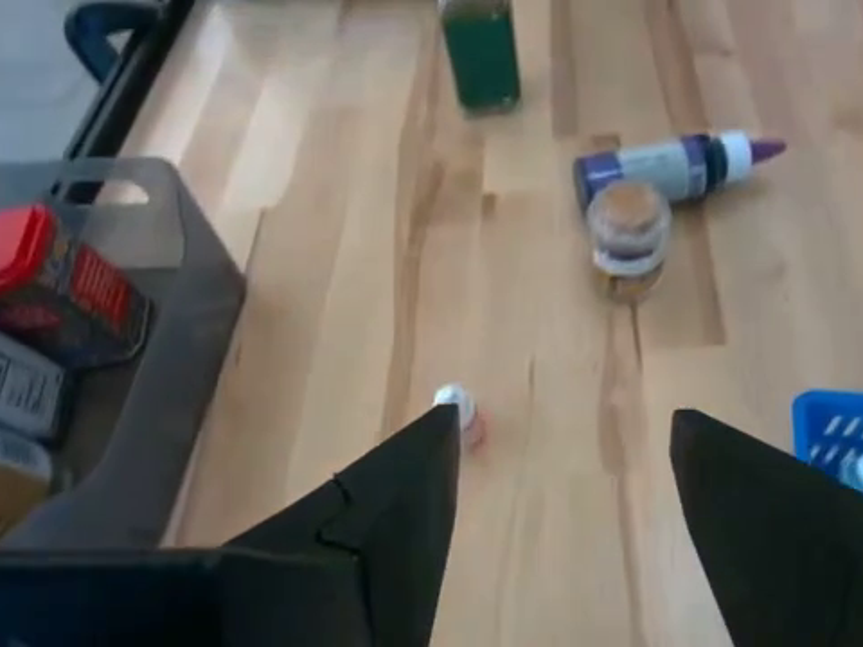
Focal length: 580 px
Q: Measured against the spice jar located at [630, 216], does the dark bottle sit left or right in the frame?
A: Left
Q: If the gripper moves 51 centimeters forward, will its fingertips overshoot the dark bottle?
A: Yes
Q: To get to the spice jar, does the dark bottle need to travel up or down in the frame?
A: Down
